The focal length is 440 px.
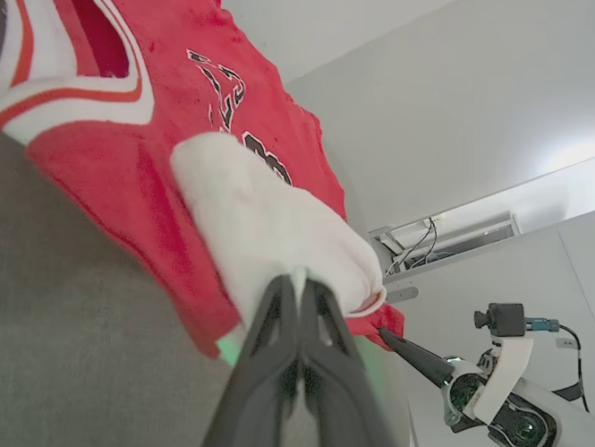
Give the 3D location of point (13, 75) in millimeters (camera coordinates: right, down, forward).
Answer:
(-111, -58, 169)

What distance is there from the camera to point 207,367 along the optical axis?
0.749 ft

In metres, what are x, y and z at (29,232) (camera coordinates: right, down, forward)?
(-0.100, 0.003, 0.164)

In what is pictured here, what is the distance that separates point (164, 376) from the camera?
20.2 centimetres

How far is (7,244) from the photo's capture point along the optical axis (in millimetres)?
155

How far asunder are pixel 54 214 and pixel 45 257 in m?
0.019

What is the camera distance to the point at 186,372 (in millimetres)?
214

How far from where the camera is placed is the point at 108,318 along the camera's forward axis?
0.184 metres

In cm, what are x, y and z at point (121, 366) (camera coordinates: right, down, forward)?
(-7.3, 5.9, 18.4)

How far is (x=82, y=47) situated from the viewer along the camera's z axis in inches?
7.39

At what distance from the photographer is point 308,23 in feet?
2.097

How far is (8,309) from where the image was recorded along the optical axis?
150 millimetres

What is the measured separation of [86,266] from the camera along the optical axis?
18.1cm

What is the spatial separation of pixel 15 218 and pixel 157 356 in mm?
84
